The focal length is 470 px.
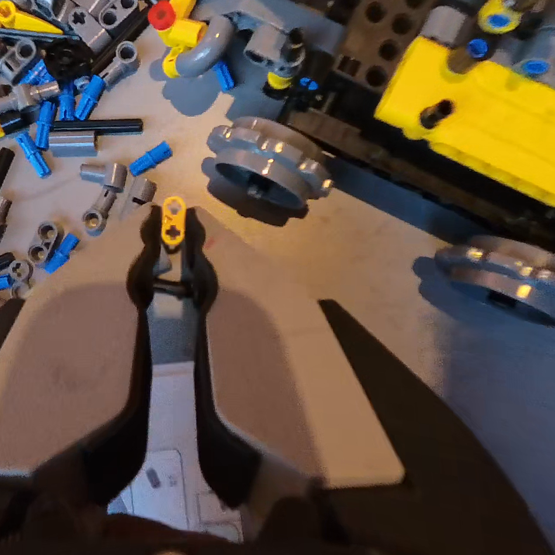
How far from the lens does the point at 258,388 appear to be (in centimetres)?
7.9

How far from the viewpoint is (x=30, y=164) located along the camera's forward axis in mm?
152

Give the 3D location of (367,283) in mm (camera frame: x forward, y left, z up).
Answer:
(174, -28, -1)

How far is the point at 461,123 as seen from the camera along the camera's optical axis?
0.134m

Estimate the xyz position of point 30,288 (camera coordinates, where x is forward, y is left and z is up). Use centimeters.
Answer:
(15.2, 8.8, -0.4)

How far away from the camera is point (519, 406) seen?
184mm

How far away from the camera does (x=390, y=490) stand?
6.9 cm

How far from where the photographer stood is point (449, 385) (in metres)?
0.180

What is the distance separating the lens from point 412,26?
0.140m

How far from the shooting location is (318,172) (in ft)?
0.433

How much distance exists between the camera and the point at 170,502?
16.3cm
